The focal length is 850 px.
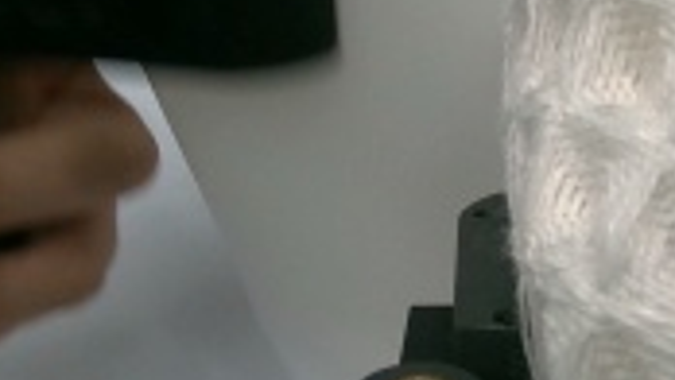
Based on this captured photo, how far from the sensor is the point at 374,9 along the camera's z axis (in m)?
0.14

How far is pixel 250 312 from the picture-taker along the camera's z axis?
252mm

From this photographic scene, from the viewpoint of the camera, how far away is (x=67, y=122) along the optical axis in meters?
0.18

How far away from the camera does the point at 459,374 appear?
7.7 centimetres

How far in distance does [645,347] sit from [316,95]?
9.4cm

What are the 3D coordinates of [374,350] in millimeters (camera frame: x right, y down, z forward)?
(8, 32, 167)

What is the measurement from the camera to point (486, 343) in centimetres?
8.3

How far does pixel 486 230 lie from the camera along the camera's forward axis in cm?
10.7

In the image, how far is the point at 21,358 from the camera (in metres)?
0.28

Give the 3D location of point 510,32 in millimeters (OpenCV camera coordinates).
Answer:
(17, -15, 80)

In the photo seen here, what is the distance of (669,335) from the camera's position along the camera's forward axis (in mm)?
62

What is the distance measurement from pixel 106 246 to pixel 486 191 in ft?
0.29

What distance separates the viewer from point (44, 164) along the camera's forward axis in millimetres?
172

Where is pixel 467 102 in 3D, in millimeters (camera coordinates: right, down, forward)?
(22, -14, 139)

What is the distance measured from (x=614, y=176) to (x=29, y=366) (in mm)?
240

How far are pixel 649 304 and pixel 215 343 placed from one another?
19.6 cm

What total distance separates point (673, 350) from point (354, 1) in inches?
3.67
